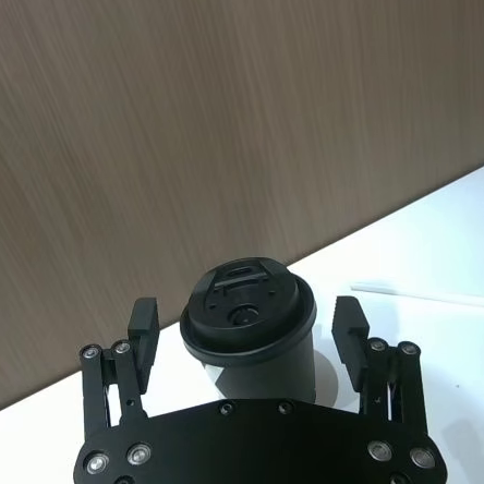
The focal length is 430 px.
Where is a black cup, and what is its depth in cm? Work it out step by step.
Location: (250, 312)
Opposite edges: (180, 328), (311, 330)
Size in the image = √((311 - 180)² + (330 - 328)²) = 131 px
Real size ≈ 8.0 cm
Distance = focal length × real size / size in the image = 430 × 8.0 / 131 = 26.3 cm
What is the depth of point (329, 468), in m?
0.11
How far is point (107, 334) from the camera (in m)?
0.42
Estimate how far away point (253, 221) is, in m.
0.46
